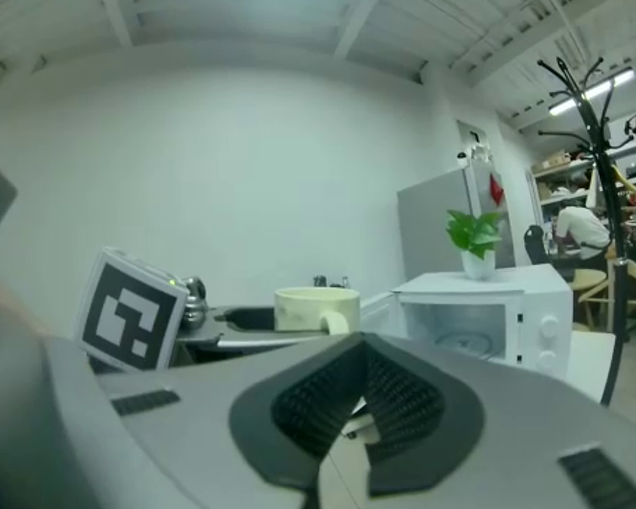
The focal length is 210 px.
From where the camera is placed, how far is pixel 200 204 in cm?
105.7

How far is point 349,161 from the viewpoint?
1.263 metres

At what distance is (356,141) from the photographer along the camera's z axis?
1282 millimetres

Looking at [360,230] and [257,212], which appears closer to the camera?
[257,212]

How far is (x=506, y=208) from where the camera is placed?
3.122ft

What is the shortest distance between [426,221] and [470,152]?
0.956 m

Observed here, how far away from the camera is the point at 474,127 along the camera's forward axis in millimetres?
1373

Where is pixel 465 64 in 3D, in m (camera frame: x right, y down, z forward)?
(1.433, -1.960, 1.296)

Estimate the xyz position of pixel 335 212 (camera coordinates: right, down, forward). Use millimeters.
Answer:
(99, -247, 1231)

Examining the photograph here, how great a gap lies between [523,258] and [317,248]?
2.114m

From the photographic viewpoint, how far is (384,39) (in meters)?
1.191

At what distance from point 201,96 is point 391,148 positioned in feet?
4.346

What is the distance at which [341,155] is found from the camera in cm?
125.0

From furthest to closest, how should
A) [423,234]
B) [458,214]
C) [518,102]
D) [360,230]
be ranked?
[518,102]
[360,230]
[423,234]
[458,214]

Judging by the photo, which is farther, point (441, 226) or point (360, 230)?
point (360, 230)

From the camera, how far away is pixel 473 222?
0.431 m

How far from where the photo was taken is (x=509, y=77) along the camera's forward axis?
1263 mm

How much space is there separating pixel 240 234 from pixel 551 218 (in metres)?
3.600

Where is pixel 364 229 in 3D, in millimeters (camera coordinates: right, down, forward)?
(286, -154, 1274)

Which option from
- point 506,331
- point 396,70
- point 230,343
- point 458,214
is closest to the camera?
point 230,343

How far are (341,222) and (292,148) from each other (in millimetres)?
535

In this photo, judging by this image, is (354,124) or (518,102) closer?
(354,124)

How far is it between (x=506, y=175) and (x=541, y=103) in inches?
75.02
